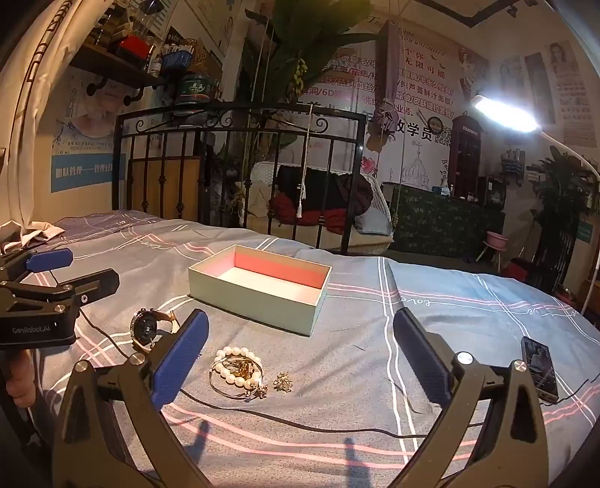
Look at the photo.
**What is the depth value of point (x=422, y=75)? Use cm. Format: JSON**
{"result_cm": 217}

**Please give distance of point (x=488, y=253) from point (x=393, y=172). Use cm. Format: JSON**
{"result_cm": 167}

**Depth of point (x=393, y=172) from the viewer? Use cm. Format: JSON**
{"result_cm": 255}

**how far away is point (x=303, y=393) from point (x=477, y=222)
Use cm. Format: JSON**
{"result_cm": 306}

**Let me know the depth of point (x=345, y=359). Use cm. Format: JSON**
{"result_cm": 23}

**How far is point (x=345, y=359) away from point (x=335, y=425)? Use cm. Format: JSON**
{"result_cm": 10}

